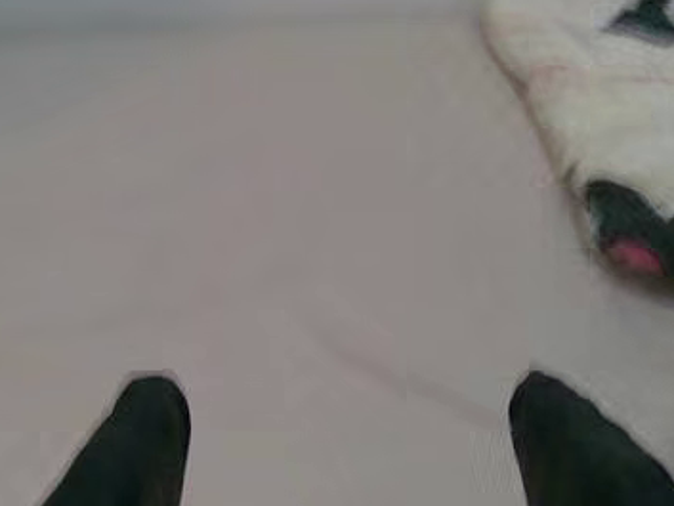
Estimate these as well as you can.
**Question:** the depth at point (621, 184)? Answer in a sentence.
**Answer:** It's roughly 0.605 m from the lens.

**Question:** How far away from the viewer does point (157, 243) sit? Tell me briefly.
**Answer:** Roughly 0.664 m.

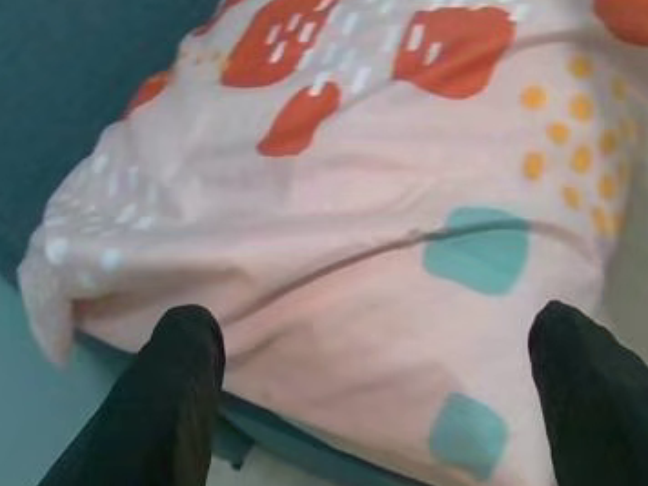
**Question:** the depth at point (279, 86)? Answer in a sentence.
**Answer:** It's roughly 0.440 m from the lens.

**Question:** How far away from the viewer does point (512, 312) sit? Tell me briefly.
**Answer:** Roughly 0.344 m.

